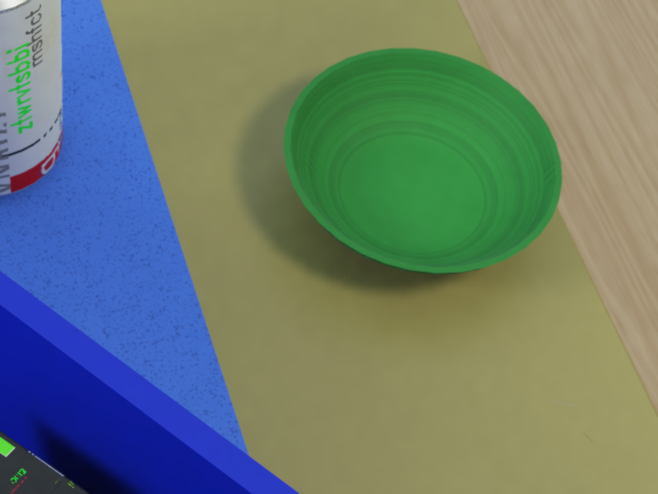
Checking: how far is the surface at (404, 52) from my camera right now in metres? roughly 0.677m
What's the distance from my viewpoint to the bowl located at (422, 160) in metres? roughly 0.678m
Which one is closer up, the surface at (567, 205) or the surface at (130, 95)? the surface at (130, 95)
